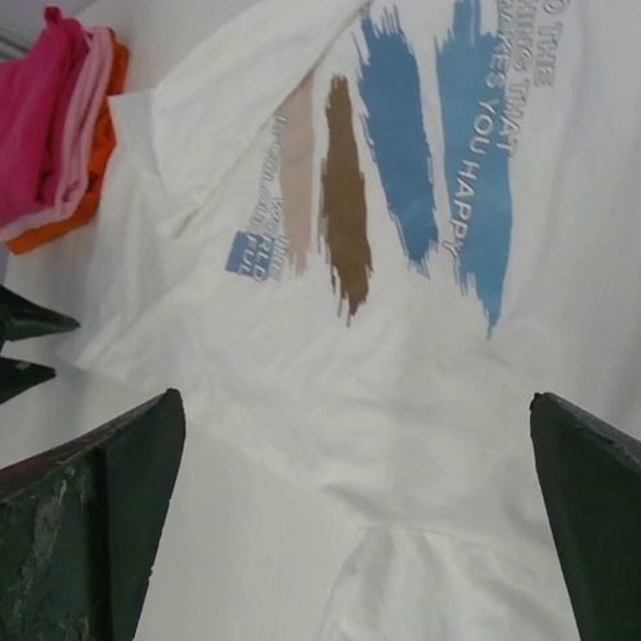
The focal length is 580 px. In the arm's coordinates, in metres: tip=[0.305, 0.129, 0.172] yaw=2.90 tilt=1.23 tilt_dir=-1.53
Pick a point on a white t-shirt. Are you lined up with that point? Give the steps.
White t-shirt: pixel (448, 203)
Going straight down, the gripper lands at: (565, 438)
Offset right in the picture ≈ -0.055 m
Offset up in the picture ≈ 0.135 m
Picture right, in the arm's axes = (cos(yaw), sin(yaw)) = (cos(2.90), sin(2.90)) = (-0.971, 0.239)
Picture up, in the arm's axes = (-sin(yaw), cos(yaw)) = (-0.239, -0.971)
Move = offset right × picture right + offset up × picture up = -0.055 × (-0.971, 0.239) + 0.135 × (-0.239, -0.971) = (0.021, -0.144) m
Target = tip + move = (0.305, 0.129) + (0.021, -0.144) = (0.326, -0.015) m
Distance to move = √(0.021² + (-0.144)²) = 0.146 m
Lined up (within 0.02 m)? 0.146 ≥ 0.02, so no
